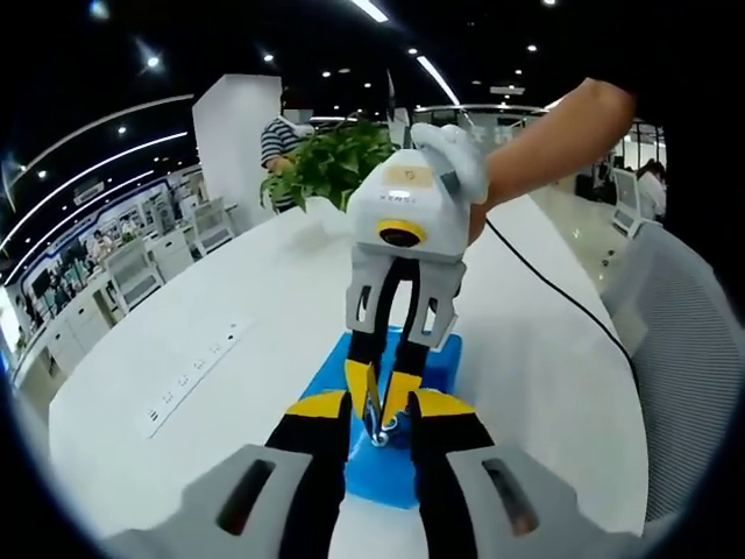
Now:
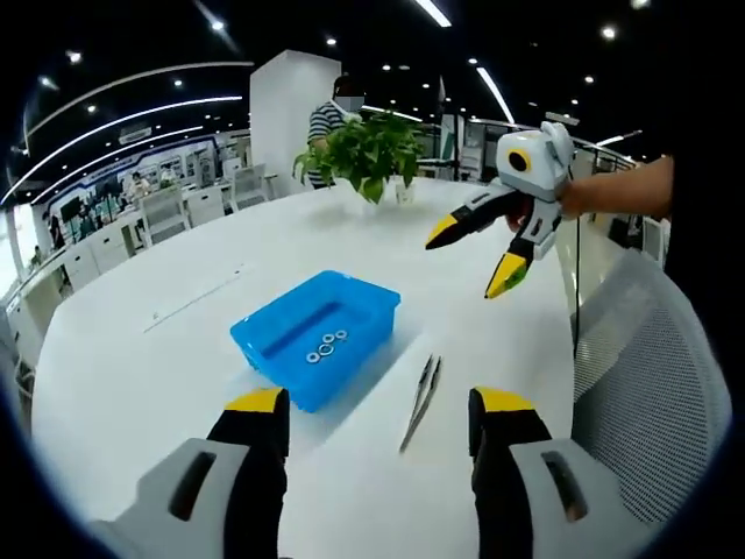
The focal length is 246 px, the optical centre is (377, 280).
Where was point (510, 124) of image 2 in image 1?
[455, 105]
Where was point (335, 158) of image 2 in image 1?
[305, 177]
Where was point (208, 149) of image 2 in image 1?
[163, 192]
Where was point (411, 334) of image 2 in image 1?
[470, 368]
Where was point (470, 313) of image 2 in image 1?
[516, 324]
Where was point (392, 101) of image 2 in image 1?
[336, 107]
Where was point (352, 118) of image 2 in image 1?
[304, 130]
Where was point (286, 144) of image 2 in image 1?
[241, 172]
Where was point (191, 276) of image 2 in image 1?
[179, 349]
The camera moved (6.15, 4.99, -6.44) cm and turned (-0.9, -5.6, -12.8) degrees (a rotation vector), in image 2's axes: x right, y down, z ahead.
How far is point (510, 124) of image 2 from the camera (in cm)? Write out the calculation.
Match in image 1: (455, 105)
Lens distortion: too large to triangulate
Estimated depth ≈ 431.9 cm
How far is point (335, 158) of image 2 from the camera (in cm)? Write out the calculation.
Match in image 1: (305, 177)
Lens distortion: too large to triangulate
Estimated depth ≈ 64.7 cm
